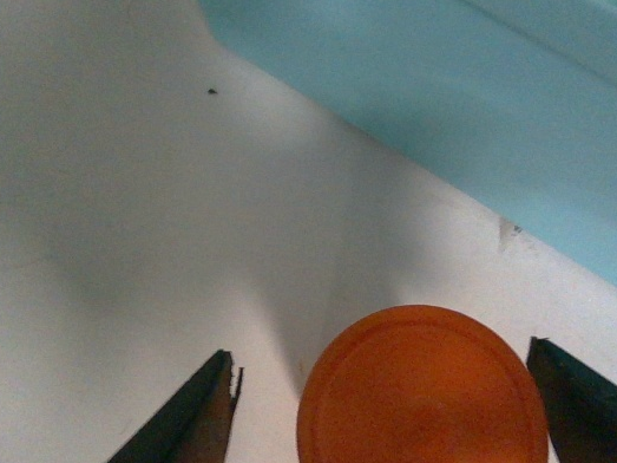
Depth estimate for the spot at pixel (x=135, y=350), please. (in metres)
0.167 m

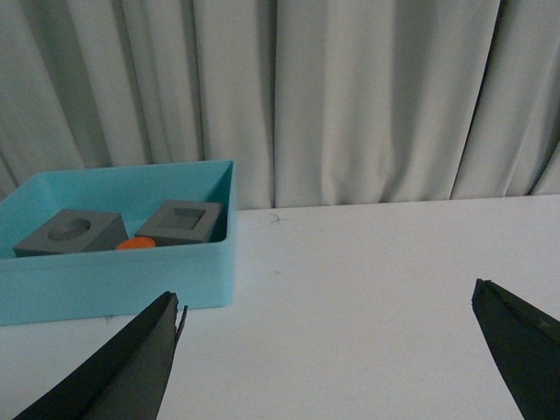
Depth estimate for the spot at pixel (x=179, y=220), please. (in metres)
0.495 m

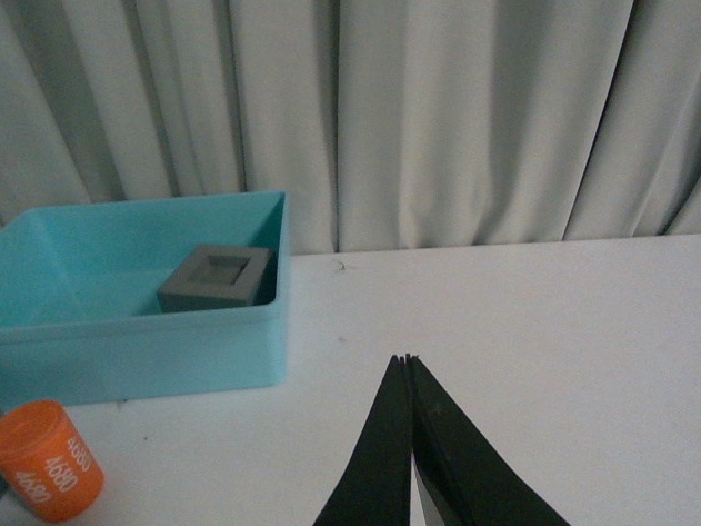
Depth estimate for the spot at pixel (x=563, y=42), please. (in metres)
0.466 m

